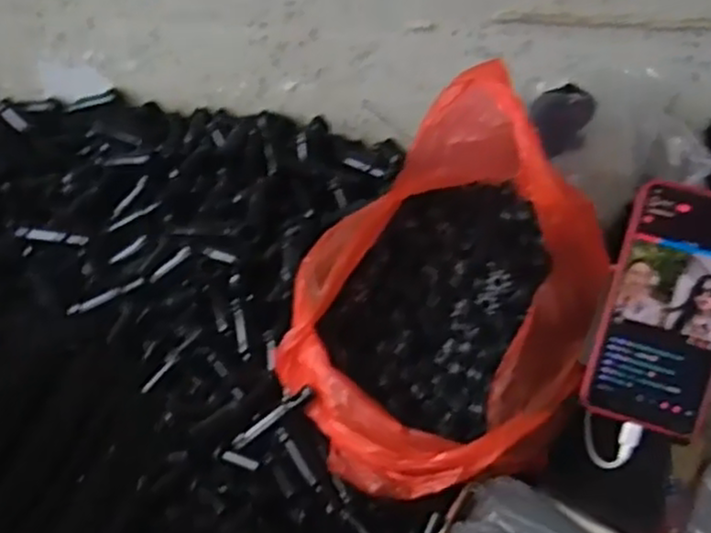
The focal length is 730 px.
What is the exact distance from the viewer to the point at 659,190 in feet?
1.662

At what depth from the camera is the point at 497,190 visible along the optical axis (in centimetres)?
61.1

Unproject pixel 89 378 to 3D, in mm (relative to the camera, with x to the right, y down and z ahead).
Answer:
(-202, 85, 548)

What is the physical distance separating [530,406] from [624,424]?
0.206ft

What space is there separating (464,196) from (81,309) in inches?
13.23

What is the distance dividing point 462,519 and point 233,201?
347 millimetres

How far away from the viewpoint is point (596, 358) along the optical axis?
0.515m

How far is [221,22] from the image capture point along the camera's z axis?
29.05 inches

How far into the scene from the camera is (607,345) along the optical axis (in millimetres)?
513

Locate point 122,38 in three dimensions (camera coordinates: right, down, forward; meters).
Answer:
(-0.237, -0.233, 0.737)

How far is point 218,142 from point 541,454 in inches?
16.75

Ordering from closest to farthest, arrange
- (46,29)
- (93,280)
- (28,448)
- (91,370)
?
(28,448) → (91,370) → (93,280) → (46,29)

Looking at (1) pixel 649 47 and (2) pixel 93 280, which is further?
(1) pixel 649 47

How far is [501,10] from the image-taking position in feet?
2.435

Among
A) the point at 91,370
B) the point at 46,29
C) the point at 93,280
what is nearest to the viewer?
the point at 91,370

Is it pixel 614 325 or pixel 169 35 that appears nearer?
pixel 614 325

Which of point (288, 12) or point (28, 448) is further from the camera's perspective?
point (288, 12)

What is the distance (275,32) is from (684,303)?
1.539 feet

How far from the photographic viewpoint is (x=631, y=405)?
0.516m

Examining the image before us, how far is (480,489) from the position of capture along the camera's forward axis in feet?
1.813

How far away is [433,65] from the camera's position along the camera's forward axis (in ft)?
2.533

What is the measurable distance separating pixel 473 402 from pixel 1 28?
22.87 inches

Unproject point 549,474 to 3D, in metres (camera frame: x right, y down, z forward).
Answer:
(0.143, 0.154, 0.551)
